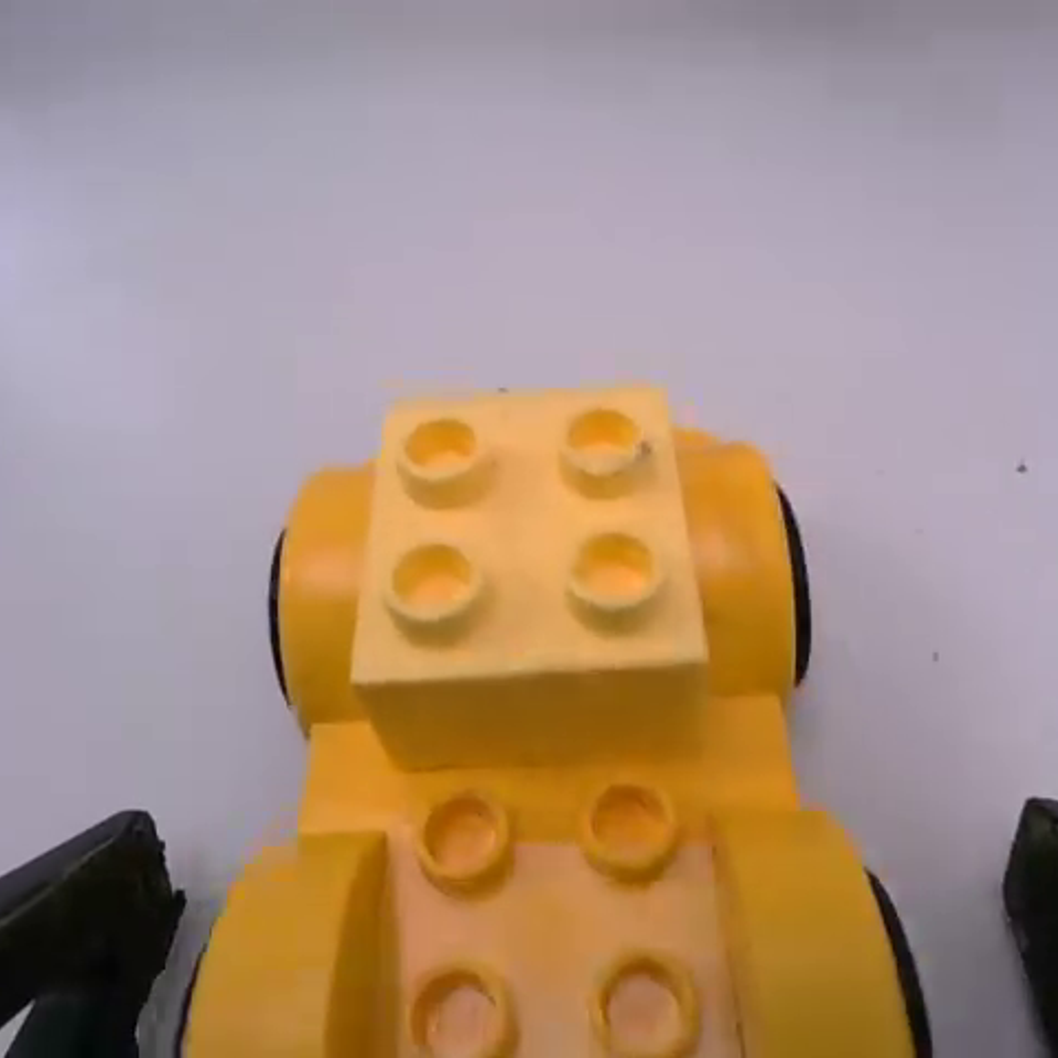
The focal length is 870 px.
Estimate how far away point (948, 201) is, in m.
0.19
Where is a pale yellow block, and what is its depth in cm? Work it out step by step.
Pixel: (298, 970)
Edges: (210, 945), (393, 945)
Span in pixels = 393 - 210 = 183 px
True span ≈ 1.6 cm
Depth = focal length · true span / span in pixels = 870 · 1.6 / 183 = 7.6 cm
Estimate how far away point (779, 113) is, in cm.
21.3
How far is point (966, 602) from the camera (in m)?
0.12
